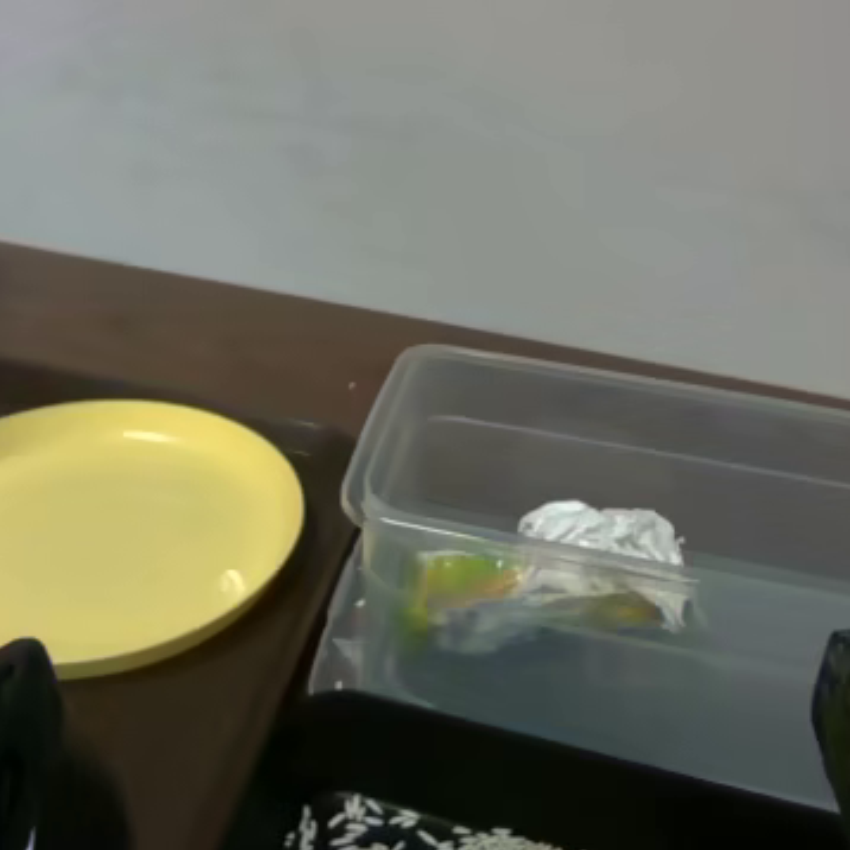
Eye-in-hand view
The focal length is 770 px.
Lining my fingers up with the yellow plate located at 86,530 takes a sideways move of 15.8 cm left.
Only counting the approach direction, the yellow plate located at 86,530 is forward of the fingertip plane by 23.3 cm.
